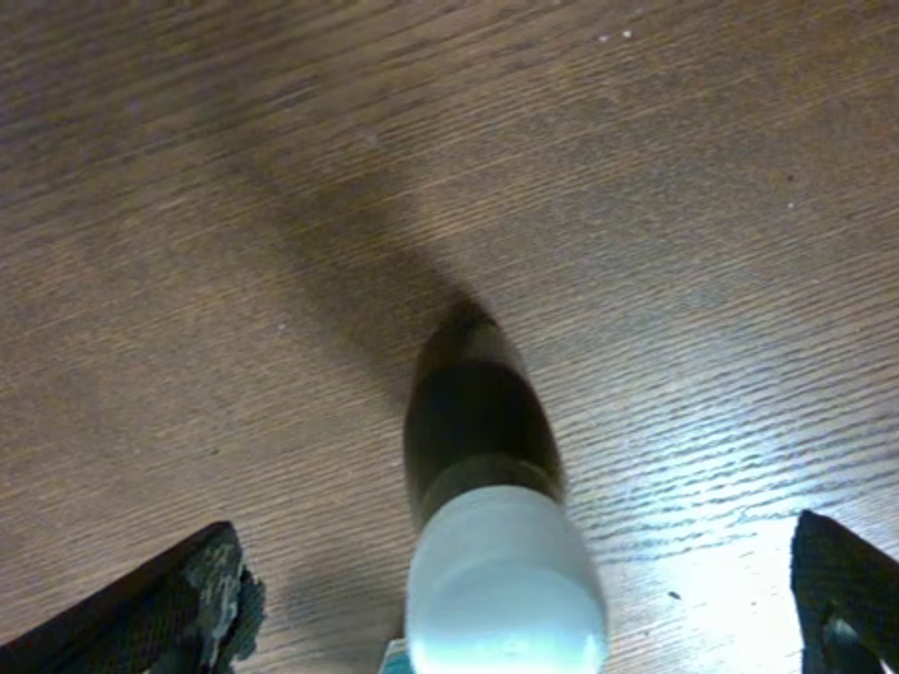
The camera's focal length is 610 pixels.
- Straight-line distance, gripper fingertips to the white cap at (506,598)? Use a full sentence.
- The gap between the jaw tips and the white cap at (506,598) is about 1.3cm.
